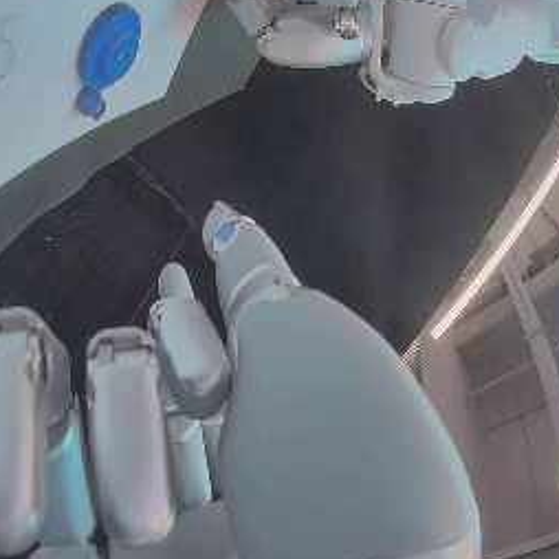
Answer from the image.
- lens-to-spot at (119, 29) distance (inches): 7.3
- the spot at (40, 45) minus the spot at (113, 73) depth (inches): -2.7
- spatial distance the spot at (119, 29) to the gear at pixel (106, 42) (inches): 0.5
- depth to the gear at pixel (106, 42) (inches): 7.1
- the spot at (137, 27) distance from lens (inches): 7.9
